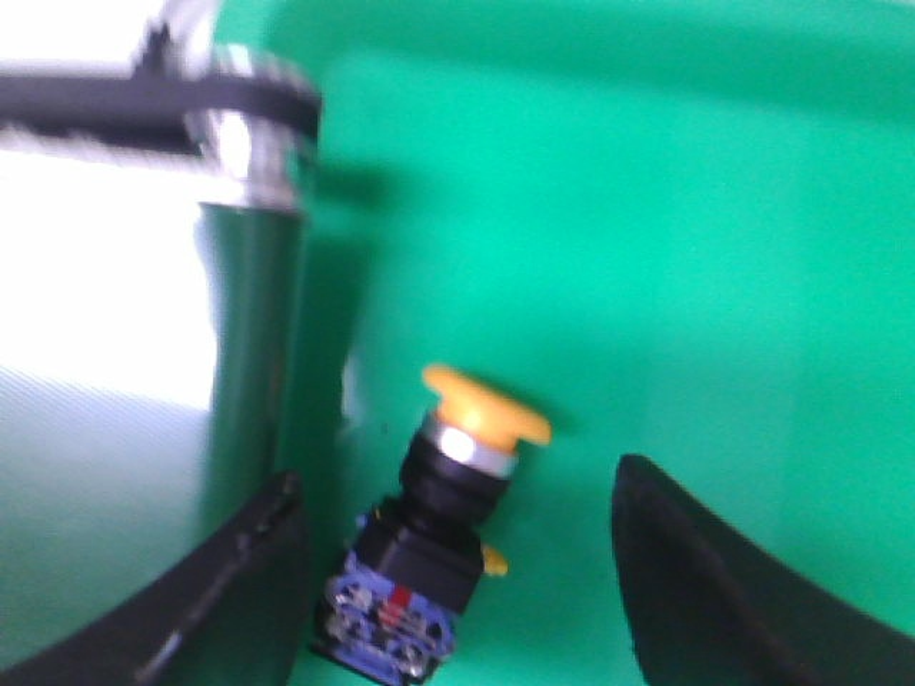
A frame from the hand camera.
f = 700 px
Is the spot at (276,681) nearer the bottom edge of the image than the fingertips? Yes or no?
Yes
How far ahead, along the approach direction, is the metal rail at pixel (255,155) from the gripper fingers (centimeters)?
5.1 centimeters
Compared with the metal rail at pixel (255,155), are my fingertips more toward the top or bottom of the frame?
Bottom
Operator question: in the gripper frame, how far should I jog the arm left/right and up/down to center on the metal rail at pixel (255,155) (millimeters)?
Left by 44 millimeters, up by 53 millimeters
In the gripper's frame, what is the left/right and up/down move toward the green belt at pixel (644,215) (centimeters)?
Right by 5.6 centimeters, up by 2.6 centimeters
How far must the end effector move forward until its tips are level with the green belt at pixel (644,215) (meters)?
0.121 meters
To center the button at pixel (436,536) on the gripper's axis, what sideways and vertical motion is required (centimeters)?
Left by 0.8 centimeters, down by 4.4 centimeters
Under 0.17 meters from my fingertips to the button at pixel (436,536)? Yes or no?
Yes
